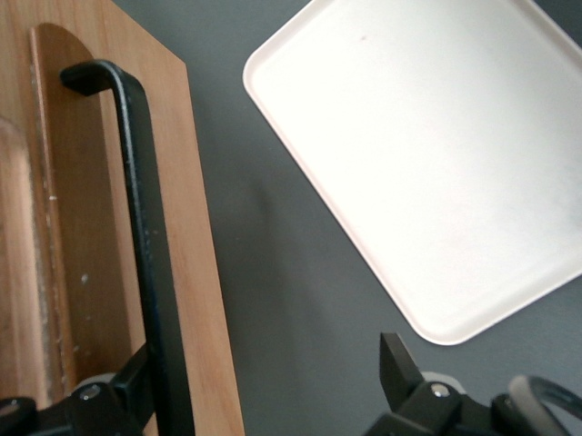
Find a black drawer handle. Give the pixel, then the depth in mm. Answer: (146, 255), 128 millimeters
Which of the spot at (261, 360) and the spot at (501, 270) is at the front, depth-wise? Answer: spot at (501, 270)
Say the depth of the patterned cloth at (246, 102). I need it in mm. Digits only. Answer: Not in the image.
